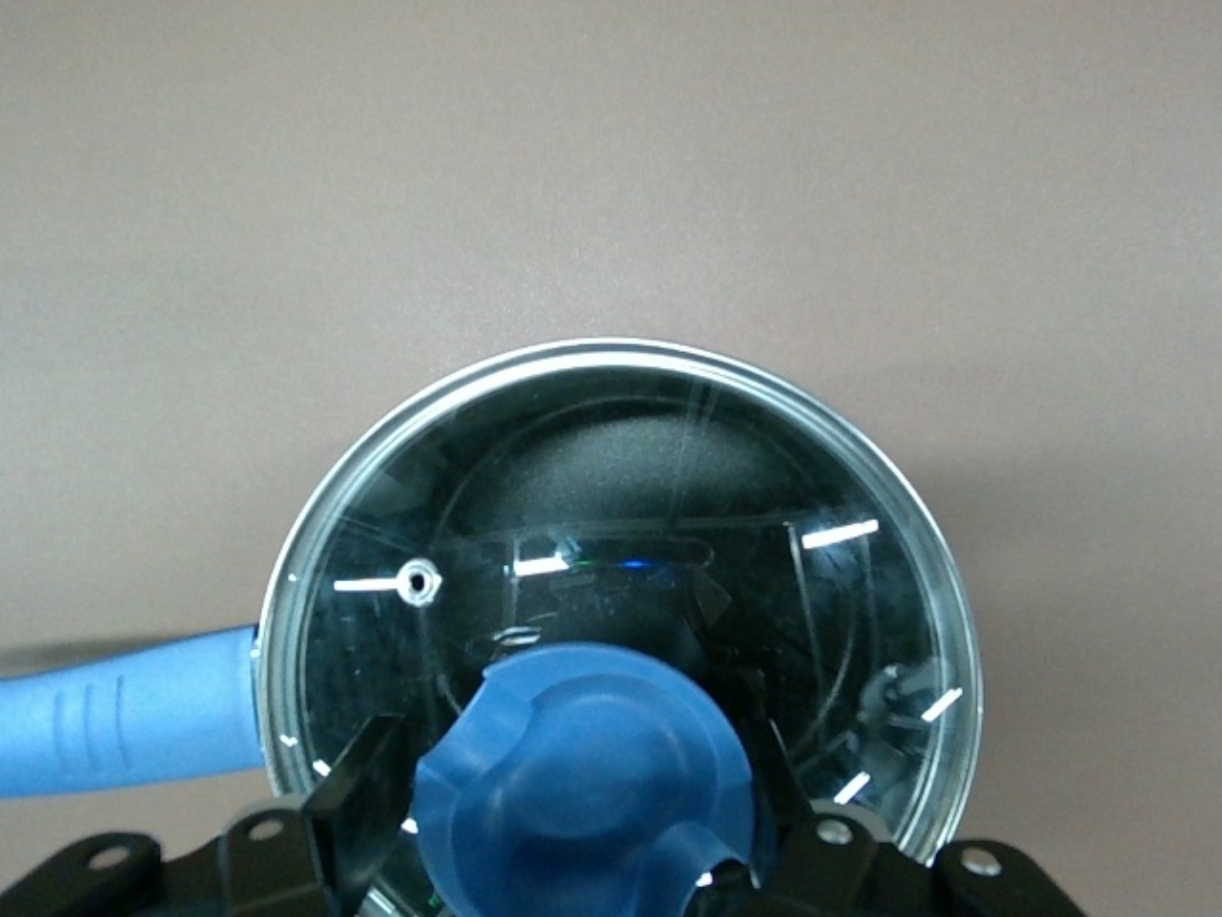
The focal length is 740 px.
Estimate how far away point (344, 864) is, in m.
0.120
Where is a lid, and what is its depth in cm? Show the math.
Pixel: (646, 497)
Edge pixels: (284, 547), (968, 620)
Size in pixels = √((968 − 284)² + (620 − 547)²) = 688 px
True size ≈ 16.8 cm
Depth = focal length × true size / size in pixels = 740 × 16.8 / 688 = 18.1 cm
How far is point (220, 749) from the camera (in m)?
0.199
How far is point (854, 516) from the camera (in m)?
0.185
